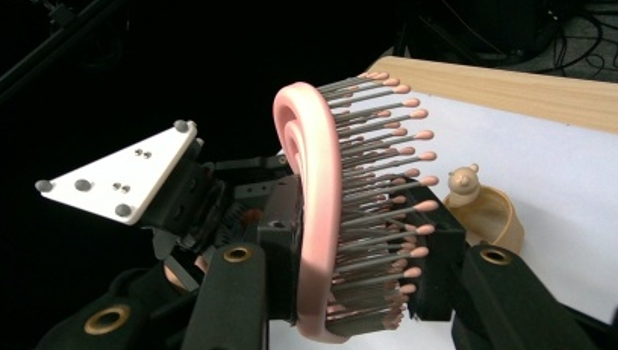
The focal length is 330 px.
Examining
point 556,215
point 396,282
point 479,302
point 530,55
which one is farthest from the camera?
point 530,55

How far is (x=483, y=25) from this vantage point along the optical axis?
1.33m

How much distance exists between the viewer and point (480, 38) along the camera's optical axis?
1377 mm

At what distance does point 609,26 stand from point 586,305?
1.48 m

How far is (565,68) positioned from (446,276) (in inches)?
60.94

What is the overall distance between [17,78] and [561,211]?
1158 millimetres

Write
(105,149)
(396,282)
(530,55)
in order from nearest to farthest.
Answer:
(396,282), (105,149), (530,55)

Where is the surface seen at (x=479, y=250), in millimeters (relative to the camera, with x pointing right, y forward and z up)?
(38, 72, -17)

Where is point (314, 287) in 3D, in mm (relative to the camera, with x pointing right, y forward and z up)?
(1, 76, -26)

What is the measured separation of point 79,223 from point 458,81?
113.8 cm

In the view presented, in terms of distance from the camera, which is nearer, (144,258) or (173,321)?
(173,321)

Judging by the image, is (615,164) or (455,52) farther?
(455,52)

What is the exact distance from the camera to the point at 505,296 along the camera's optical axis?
0.06 m

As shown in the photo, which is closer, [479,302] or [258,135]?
[479,302]

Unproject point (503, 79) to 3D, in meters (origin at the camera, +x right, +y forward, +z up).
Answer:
(0.299, 0.499, 0.147)

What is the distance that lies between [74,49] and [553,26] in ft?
5.42

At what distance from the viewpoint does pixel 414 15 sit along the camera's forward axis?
54.65 inches

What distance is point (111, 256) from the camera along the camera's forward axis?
1.13 m

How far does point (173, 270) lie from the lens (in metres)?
0.21

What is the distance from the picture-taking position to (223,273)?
0.212ft

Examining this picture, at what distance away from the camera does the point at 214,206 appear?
0.22m

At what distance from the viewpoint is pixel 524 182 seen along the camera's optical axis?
0.37 meters

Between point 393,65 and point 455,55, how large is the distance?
3.210 ft
